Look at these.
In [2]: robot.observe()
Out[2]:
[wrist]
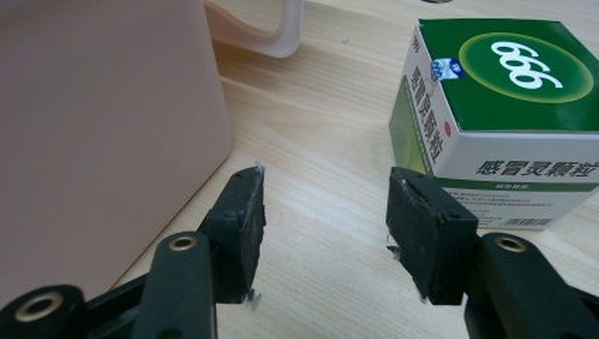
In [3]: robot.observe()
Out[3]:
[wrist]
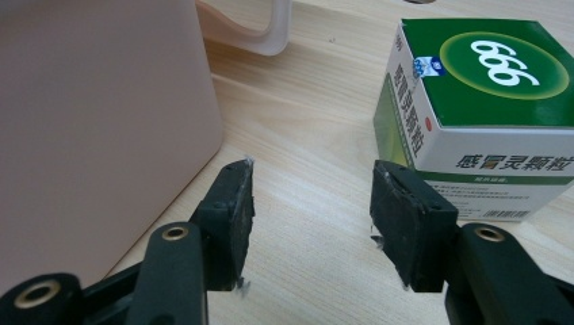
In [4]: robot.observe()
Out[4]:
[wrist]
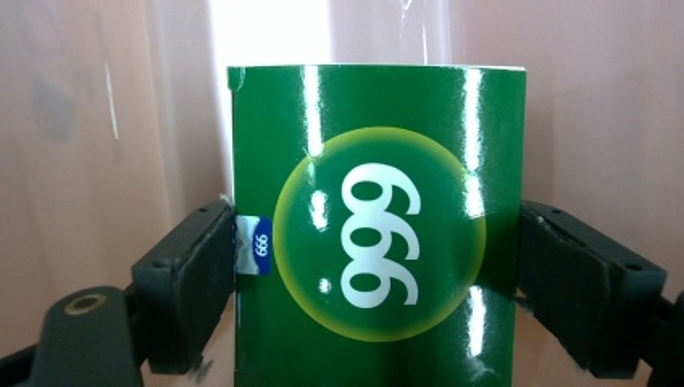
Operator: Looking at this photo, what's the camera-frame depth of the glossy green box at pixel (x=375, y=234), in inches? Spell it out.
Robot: three inches
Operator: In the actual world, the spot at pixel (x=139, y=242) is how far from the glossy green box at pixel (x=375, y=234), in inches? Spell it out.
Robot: five inches
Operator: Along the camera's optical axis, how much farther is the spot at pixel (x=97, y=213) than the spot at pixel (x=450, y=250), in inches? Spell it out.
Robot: three inches
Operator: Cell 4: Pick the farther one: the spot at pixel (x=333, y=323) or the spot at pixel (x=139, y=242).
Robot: the spot at pixel (x=139, y=242)
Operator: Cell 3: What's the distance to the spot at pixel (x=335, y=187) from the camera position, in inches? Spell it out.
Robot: seven inches
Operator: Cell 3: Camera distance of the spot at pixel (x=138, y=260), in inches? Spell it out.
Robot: six inches
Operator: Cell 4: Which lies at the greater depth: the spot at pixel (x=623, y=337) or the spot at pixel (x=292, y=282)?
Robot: the spot at pixel (x=292, y=282)
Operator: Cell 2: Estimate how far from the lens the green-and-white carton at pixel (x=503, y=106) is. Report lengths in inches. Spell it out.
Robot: five inches
